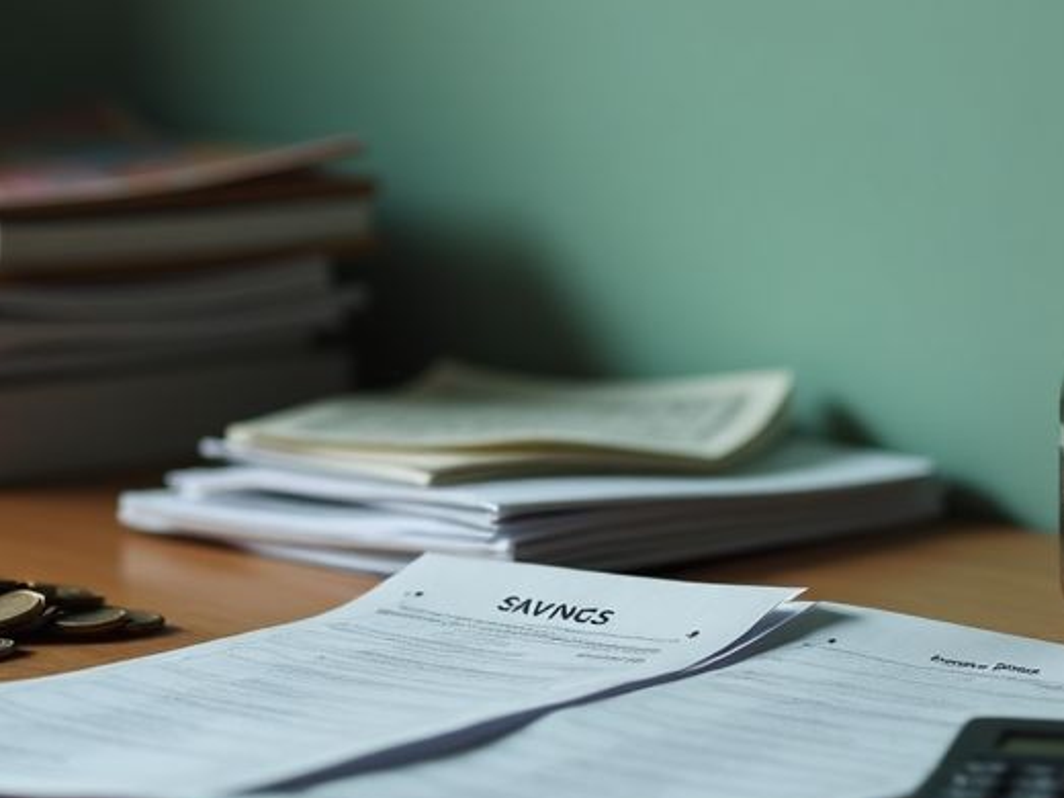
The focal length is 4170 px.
The spot at pixel (688, 535) appears at a camera distance of 4 ft.
The range from the camera to the stack of papers at (543, 510) is 4 ft.
The camera is separated from the spot at pixel (3, 314) by 5 ft.
The spot at pixel (921, 291) lies at roughly 5 ft from the camera.
The z-distance from the camera to the spot at pixel (614, 187) is 5 ft.
